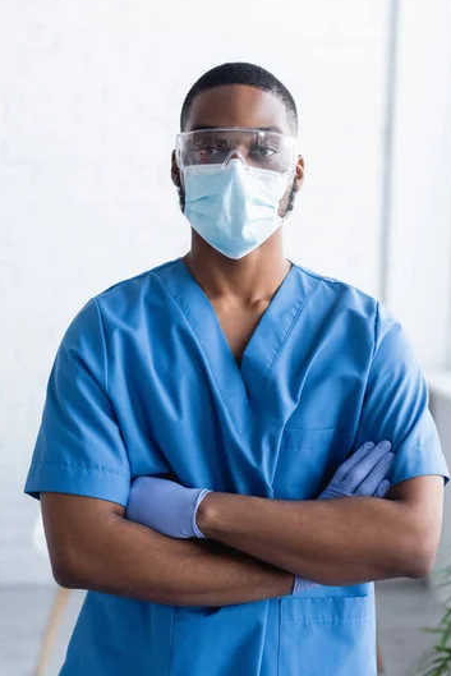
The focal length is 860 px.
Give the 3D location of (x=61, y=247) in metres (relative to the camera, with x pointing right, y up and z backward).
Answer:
(-0.51, 0.28, -2.69)

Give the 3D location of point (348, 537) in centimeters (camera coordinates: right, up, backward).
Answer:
(14, -22, -96)

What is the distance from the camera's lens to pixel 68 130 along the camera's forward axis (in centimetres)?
265

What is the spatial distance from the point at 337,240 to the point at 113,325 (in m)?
1.86

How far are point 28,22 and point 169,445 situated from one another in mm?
1992

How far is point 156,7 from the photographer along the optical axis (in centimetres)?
262

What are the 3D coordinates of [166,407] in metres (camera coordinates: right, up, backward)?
(-0.07, -0.08, -1.01)

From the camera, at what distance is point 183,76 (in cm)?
265

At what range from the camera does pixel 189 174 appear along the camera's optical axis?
110 cm

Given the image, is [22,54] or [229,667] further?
[22,54]

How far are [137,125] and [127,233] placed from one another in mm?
330

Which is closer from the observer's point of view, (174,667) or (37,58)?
(174,667)

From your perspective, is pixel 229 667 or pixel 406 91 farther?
pixel 406 91

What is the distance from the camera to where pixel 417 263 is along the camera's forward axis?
2796mm

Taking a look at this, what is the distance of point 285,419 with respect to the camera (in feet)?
3.33

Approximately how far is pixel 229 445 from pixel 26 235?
6.02 ft

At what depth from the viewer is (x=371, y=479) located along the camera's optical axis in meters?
1.00

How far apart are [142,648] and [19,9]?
215 centimetres

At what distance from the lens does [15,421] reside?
2.75 metres

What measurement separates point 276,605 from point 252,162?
0.54 meters

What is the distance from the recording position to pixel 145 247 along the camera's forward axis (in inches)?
107
